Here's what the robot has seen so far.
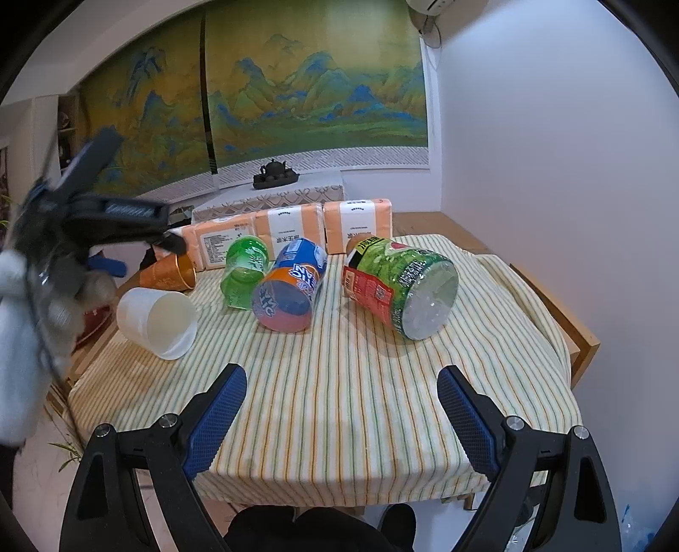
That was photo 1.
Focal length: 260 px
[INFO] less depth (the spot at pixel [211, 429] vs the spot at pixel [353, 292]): The spot at pixel [211, 429].
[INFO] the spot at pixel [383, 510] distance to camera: 61.6 cm.
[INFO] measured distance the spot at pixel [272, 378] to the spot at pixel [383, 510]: 75.3 cm.
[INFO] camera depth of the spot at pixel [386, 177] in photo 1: 166.0 cm.
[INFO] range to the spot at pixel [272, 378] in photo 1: 22.5 cm.
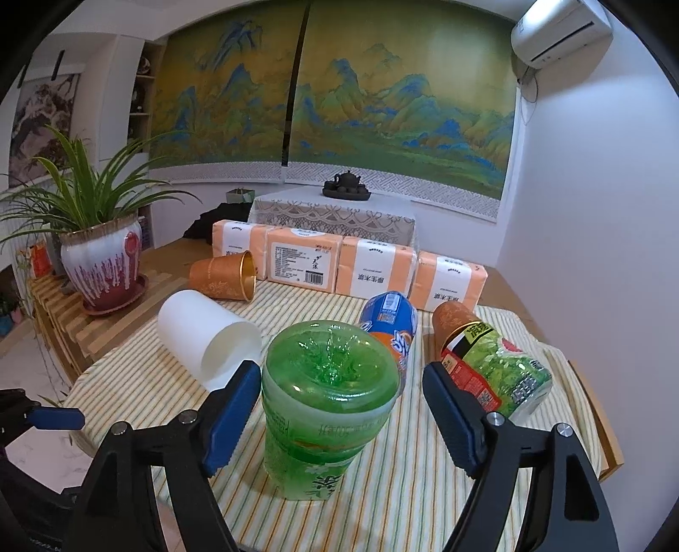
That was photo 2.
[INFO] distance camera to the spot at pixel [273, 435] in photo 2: 11.0 cm.
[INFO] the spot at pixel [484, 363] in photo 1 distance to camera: 20.9 cm.
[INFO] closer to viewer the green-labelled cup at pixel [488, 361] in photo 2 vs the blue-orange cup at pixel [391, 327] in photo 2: The green-labelled cup.
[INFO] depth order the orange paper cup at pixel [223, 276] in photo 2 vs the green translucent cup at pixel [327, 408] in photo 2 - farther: The orange paper cup.
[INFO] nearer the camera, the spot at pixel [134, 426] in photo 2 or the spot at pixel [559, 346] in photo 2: The spot at pixel [134, 426] in photo 2.
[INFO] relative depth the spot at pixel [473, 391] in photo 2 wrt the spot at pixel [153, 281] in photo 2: -23.0 cm.
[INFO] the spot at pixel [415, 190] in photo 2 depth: 157.6 cm.
